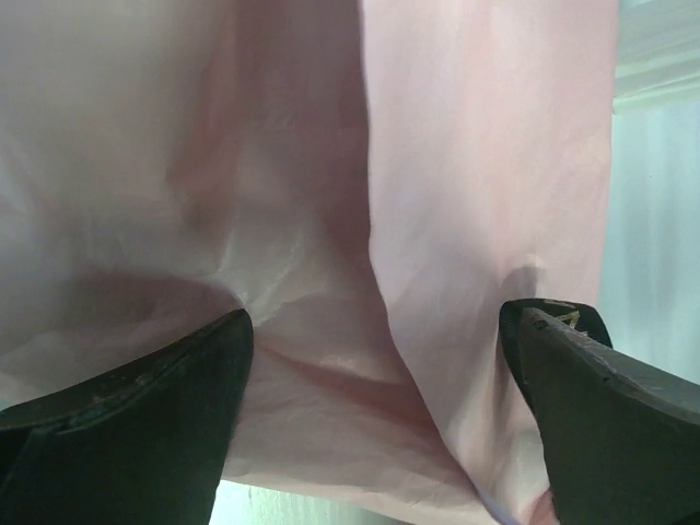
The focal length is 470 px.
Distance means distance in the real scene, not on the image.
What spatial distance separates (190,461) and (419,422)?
80 mm

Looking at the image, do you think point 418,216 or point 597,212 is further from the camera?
point 597,212

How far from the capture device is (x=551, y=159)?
0.168 metres

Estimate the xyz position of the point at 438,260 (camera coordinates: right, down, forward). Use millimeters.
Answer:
(28, -1, 149)

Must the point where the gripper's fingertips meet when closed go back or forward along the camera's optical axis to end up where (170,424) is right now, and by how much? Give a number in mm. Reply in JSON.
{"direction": "back", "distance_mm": 51}

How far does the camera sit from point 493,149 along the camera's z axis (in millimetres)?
153

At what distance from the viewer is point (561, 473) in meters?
0.109

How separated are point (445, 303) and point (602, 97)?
0.105 m

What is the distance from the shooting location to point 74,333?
0.120 meters

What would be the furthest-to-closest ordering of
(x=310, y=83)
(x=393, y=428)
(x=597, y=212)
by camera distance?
(x=597, y=212) > (x=393, y=428) > (x=310, y=83)

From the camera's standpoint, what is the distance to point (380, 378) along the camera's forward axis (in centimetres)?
15.7

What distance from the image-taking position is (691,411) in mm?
65

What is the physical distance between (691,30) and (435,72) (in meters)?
0.291

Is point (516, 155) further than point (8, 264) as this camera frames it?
Yes

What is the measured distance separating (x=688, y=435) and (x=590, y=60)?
15.4 centimetres

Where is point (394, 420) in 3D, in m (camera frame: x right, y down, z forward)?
(0.015, 0.054, 0.159)

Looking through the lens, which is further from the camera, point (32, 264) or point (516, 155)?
point (516, 155)

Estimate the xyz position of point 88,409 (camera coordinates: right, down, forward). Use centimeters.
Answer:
(-4.1, 2.3, 7.7)

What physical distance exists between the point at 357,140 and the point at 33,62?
0.255 ft

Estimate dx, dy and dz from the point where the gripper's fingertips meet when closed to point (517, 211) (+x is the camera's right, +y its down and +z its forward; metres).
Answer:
(0.049, -0.036, 0.013)

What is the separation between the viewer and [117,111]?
121mm

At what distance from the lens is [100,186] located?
0.393 ft

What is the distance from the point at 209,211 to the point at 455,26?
9.0 centimetres

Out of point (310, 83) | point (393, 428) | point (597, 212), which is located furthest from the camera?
point (597, 212)

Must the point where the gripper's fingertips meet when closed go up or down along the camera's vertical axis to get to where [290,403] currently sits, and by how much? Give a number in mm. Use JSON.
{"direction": "down", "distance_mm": 26}

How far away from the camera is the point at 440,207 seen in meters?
0.146

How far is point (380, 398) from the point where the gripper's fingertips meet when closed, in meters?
0.029
